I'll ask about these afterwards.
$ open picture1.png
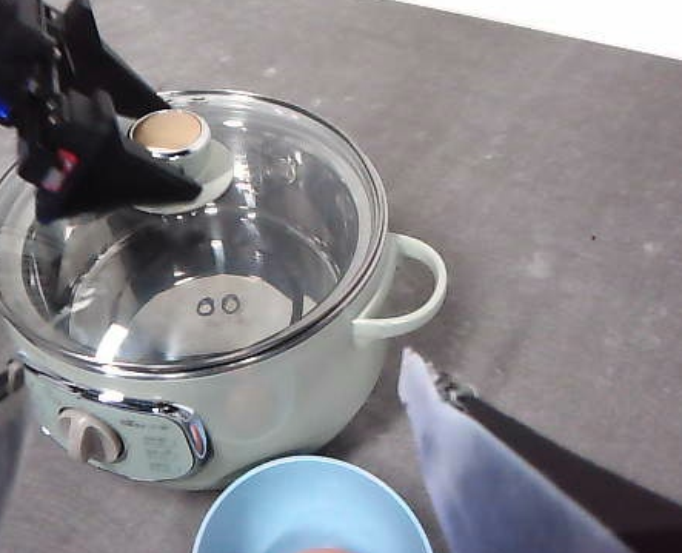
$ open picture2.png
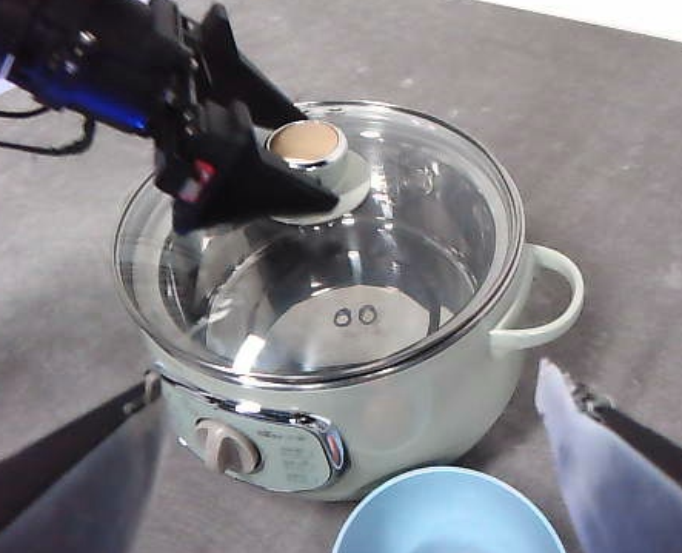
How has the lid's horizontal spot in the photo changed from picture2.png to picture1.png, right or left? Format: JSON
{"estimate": "left"}
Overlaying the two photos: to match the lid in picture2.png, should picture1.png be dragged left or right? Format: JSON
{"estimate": "right"}
